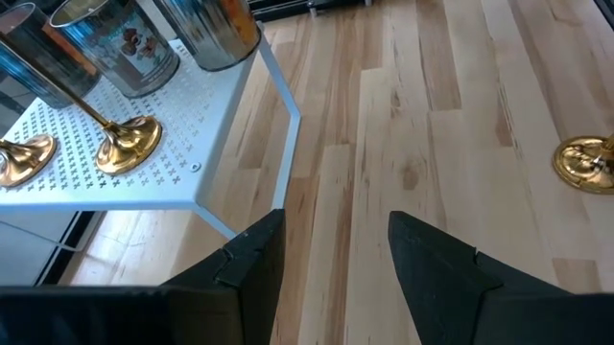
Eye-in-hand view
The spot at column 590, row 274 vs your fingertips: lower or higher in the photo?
lower
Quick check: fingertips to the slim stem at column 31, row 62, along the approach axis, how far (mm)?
219 millimeters
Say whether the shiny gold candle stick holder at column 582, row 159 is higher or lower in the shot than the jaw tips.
higher
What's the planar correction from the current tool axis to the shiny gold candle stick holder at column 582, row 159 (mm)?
259 millimeters right / 33 millimeters down
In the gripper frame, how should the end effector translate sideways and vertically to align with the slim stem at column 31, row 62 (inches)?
11.0 inches left / 2.2 inches up
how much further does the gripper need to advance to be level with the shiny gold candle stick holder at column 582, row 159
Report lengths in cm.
19.5 centimeters
